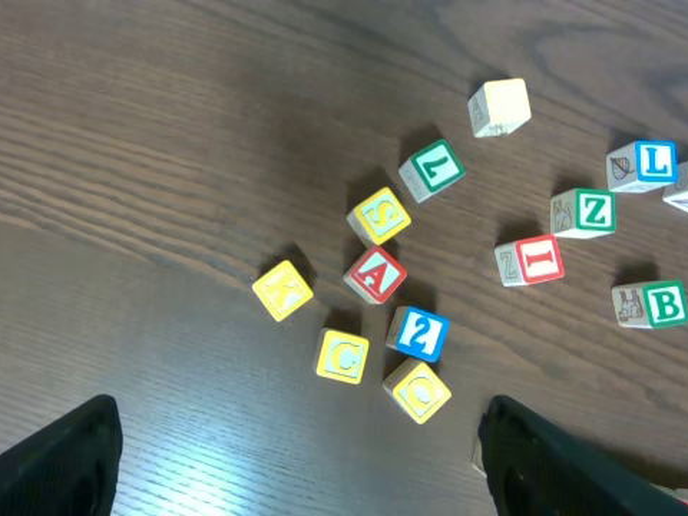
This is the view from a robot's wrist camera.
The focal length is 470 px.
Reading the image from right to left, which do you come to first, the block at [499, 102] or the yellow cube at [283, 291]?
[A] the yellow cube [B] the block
[B]

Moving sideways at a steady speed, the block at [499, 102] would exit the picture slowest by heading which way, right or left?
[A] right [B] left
[B]

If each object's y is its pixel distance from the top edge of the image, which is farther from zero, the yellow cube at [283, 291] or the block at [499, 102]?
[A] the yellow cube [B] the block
[A]

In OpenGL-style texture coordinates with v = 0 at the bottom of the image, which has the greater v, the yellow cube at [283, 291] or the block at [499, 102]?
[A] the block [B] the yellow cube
[A]

